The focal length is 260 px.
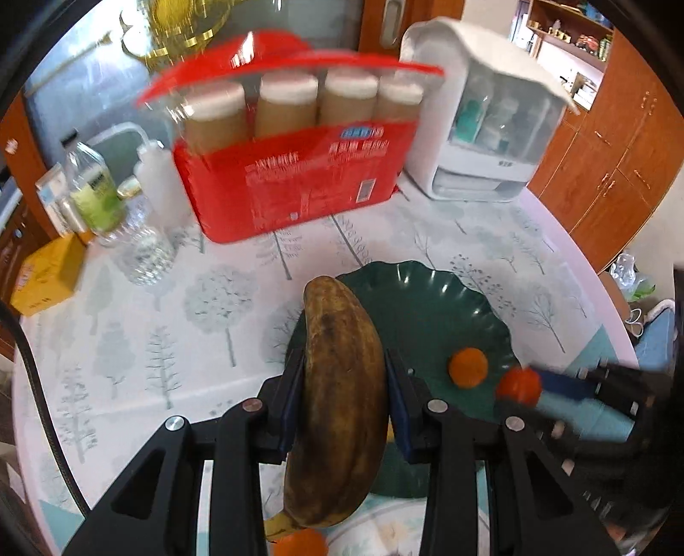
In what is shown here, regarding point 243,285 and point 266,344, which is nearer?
point 266,344

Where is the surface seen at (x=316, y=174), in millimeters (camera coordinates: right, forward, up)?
(-26, 273, 129)

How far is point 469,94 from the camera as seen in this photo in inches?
9.63

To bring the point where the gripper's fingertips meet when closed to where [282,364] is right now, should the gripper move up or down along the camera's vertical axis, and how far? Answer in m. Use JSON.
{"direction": "down", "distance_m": 0.037}

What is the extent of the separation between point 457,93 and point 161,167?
38.8 cm

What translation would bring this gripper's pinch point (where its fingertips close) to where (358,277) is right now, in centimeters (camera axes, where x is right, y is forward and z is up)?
(1.9, 14.5, 4.7)

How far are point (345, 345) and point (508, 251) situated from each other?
383mm

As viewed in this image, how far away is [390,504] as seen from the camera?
0.581 feet

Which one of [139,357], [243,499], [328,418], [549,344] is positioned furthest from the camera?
[549,344]

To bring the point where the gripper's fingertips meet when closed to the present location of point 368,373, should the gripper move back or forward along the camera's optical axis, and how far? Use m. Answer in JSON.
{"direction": "back", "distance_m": 0.035}

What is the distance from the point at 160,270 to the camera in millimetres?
279

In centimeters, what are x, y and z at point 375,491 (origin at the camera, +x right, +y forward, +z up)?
(2.9, 16.6, -16.3)

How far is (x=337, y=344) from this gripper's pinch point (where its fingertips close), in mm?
31

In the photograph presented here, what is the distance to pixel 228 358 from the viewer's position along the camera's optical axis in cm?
23.9

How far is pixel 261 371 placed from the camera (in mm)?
237

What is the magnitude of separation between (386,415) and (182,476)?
7.6 cm

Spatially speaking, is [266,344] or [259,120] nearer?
[259,120]

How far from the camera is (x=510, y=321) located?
0.29m

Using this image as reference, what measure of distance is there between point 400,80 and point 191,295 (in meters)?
0.35

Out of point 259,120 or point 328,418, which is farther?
point 259,120

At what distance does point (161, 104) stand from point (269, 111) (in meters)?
0.10

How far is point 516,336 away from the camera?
27.9cm

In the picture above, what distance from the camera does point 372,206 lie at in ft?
1.24

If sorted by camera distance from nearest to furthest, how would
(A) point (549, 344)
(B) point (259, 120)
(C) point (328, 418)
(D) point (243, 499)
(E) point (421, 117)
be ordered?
(D) point (243, 499) < (C) point (328, 418) < (B) point (259, 120) < (A) point (549, 344) < (E) point (421, 117)

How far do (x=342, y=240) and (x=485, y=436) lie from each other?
0.30 m

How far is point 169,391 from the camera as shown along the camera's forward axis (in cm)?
21.1

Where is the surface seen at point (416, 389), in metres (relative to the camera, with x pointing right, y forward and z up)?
(0.027, 0.086, -0.035)
